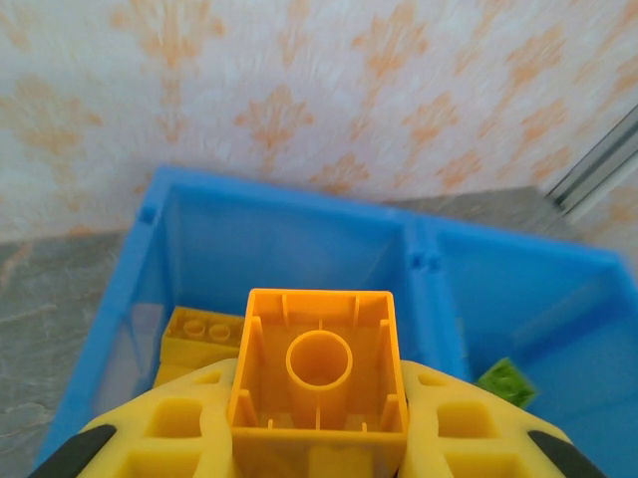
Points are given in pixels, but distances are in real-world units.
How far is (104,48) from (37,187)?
0.11 meters

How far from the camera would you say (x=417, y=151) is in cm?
36.8

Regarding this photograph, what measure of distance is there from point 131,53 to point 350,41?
0.440ft

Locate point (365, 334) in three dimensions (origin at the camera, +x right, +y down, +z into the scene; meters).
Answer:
(0.011, 0.021, 0.087)

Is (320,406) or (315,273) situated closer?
(320,406)

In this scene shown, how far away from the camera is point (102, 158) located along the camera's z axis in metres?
0.26

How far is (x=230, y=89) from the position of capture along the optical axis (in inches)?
10.02

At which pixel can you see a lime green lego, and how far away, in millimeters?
(506, 381), 283 millimeters

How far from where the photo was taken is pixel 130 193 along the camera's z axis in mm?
293

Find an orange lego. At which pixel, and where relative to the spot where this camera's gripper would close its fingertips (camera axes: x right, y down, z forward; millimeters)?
(319,363), offset (0, -8, -9)

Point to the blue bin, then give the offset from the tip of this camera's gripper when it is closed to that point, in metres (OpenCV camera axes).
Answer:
[289,229], offset (-0.016, -0.041, 0.139)

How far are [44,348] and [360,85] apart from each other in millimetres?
276

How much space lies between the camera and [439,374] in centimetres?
7.9

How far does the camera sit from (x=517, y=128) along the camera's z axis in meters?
0.39

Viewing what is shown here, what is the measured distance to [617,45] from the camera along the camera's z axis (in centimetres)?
34.1

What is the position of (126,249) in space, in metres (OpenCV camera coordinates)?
(-0.084, 0.004, 0.175)

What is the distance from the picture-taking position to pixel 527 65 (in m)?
0.33

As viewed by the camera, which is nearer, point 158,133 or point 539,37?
point 158,133

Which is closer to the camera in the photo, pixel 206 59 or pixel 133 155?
pixel 206 59

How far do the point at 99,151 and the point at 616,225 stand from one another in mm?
566
